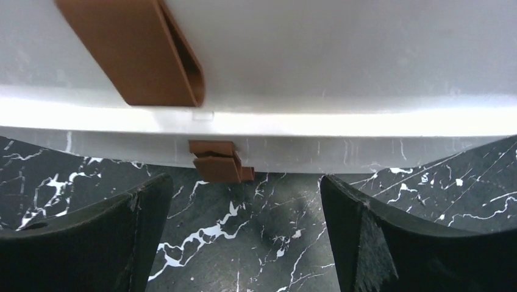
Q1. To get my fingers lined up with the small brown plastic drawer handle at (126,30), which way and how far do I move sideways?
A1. Roughly 1.9 cm left.

